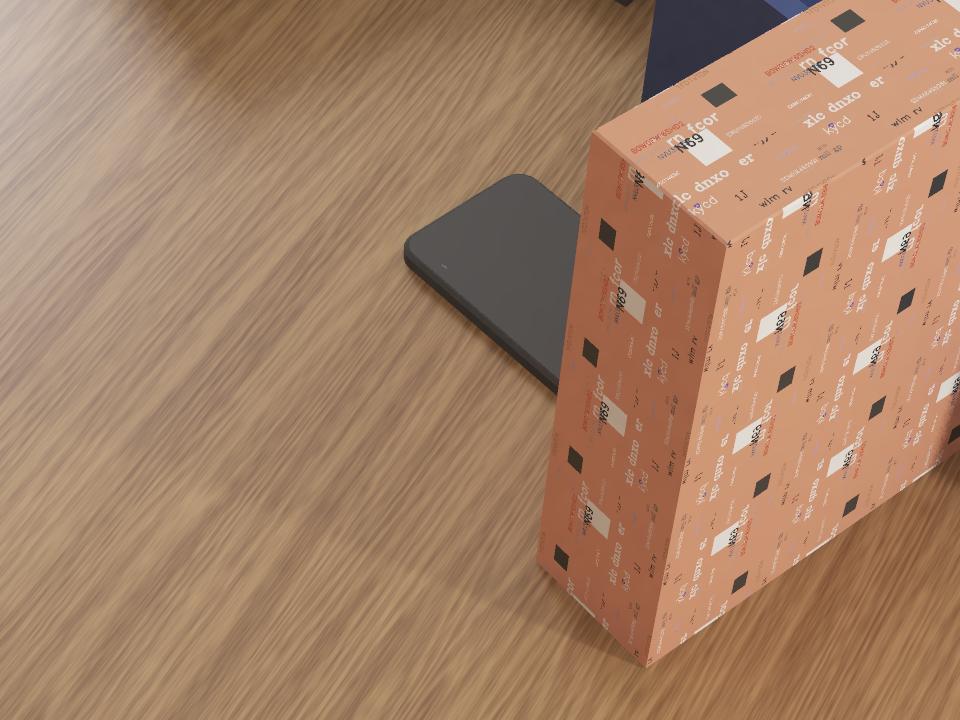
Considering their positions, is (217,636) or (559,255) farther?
(559,255)

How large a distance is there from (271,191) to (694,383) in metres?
0.308

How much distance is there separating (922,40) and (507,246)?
0.862 feet

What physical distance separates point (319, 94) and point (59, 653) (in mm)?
296

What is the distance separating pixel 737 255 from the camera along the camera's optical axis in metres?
0.812

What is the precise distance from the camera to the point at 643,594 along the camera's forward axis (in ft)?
3.102

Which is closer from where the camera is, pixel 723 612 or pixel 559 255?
pixel 723 612

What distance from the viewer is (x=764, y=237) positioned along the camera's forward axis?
816mm

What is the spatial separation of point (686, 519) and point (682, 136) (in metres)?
0.145

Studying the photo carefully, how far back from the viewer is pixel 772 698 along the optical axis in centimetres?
96.6

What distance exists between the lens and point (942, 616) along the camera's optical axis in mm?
994

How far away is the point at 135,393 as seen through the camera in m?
1.038

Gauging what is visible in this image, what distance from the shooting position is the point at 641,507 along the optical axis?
0.917 m

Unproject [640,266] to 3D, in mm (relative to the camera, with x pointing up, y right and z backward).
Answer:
(29, 49, -846)

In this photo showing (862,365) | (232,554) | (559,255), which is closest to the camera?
(862,365)

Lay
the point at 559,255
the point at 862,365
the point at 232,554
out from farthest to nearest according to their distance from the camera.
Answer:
the point at 559,255, the point at 232,554, the point at 862,365

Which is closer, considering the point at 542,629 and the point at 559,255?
the point at 542,629

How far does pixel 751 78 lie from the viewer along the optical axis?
0.849 meters

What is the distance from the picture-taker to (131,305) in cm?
106.6

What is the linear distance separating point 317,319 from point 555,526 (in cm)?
15.1

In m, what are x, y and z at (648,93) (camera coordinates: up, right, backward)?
(0.108, 0.068, -1.113)

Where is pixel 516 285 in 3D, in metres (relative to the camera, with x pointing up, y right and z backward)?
(0.029, 0.014, -1.074)

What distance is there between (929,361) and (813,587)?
0.314ft
